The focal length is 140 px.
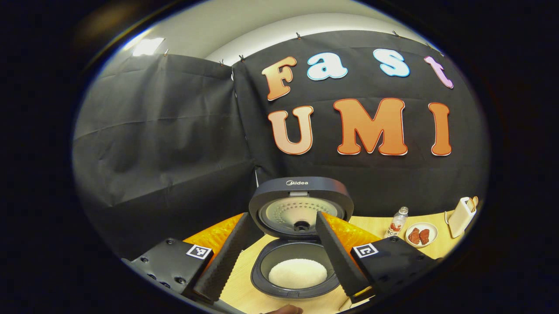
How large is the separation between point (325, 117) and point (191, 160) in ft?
2.598

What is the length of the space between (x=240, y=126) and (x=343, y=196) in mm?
1025

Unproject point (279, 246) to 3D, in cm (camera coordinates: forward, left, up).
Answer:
(34.1, 0.1, -30.2)

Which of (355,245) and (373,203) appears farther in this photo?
(373,203)

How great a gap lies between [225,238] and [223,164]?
86.7 cm

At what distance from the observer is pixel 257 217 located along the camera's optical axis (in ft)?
1.040

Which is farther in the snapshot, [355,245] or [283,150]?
[283,150]

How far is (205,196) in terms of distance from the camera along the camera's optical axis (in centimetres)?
73.0

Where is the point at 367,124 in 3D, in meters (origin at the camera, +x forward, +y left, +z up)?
(0.550, -0.413, 0.178)

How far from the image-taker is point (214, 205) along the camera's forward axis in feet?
2.565

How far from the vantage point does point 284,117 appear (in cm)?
86.9

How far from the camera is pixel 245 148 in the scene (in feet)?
3.586

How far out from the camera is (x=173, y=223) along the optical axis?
1.667 ft

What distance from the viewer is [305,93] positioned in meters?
0.723

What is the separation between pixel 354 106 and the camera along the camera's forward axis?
56.6 cm

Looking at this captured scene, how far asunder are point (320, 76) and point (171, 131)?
887 mm

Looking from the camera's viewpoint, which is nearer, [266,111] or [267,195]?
[267,195]

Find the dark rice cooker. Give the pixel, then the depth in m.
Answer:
[301,183], 0.237 m
